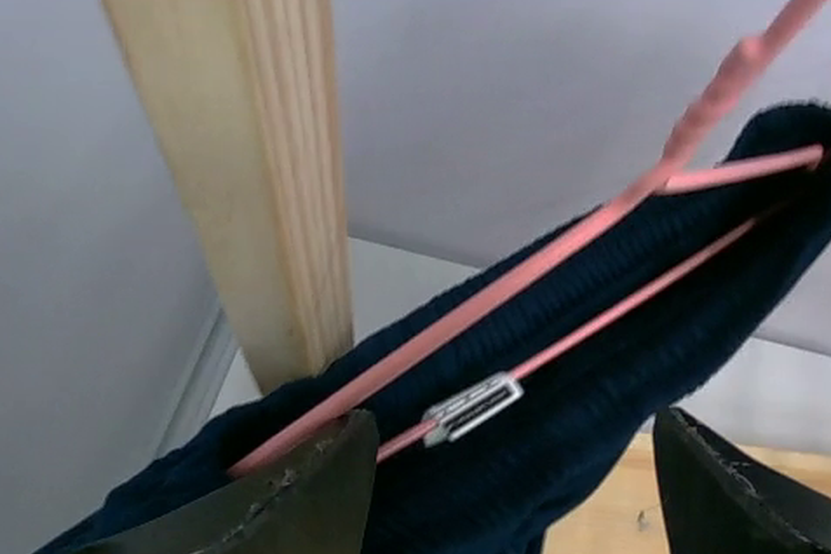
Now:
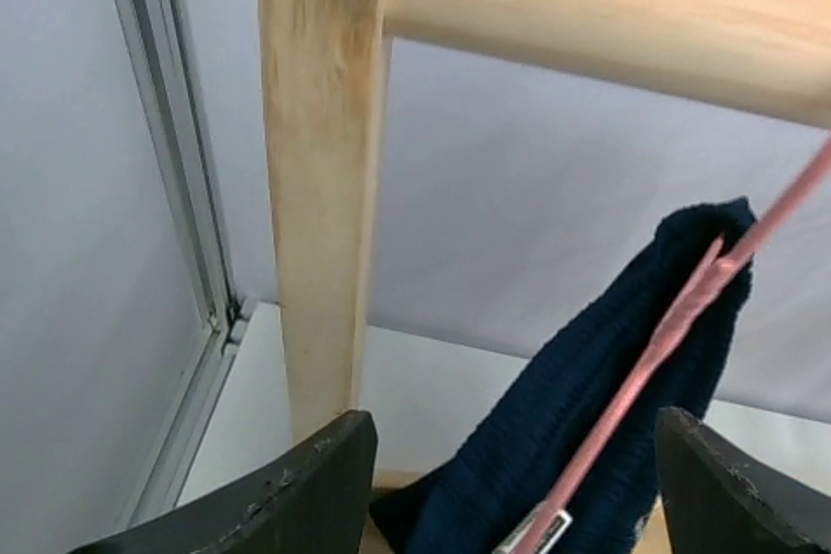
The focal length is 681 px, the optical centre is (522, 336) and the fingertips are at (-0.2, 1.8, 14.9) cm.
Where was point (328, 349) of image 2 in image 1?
[247, 214]
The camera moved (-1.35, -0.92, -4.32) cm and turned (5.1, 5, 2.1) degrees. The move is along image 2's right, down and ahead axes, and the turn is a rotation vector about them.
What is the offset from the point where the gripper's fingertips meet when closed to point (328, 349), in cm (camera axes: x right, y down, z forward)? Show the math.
Same point in image 1: (247, 214)
Lens distortion: small
Corrected for the turn = (247, 214) rotated by (-5.1, -5, -2.1) degrees = (175, 284)
Shift in x = 175 - 328 = -153 px
Pixels from centre = 175 - 522 = -347 px
Depth = (focal length * move right - pixels from centre * move ahead) / shift = (681 * (-1.35) - (-347) * (-4.32)) / (-153) = (-919.35 - 1499.04) / (-153) = -2418.39 / (-153) = 15.8 cm
Right of the camera = (x - centre x) * depth / focal length = (328 - 522) * 15.8 / 681 = -4.5 cm
Down from the camera = (y - centre y) * depth / focal length = (349 - 336) * 15.8 / 681 = 0.3 cm
Offset = (right, down, depth) - fingertips = (-4.5, 0.3, 15.8) - (-0.2, 1.8, 14.9) = (-4.3, -1.5, 0.9) cm
Is that point where the fingertips would close? no
